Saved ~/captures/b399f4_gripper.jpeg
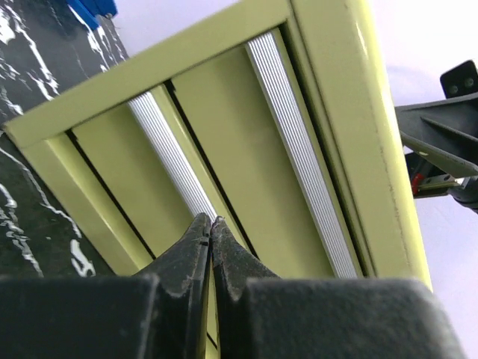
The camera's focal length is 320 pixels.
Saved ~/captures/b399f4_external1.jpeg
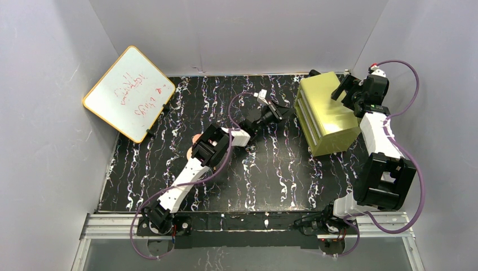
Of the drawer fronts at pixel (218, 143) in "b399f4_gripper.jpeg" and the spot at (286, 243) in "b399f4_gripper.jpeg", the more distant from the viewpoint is the spot at (286, 243) in "b399f4_gripper.jpeg".
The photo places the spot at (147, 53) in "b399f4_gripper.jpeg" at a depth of one hundred forty-one millimetres.
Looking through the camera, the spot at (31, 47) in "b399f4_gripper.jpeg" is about two hundred four millimetres away.
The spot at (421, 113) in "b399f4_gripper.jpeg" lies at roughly two hundred fifty-seven millimetres from the camera.
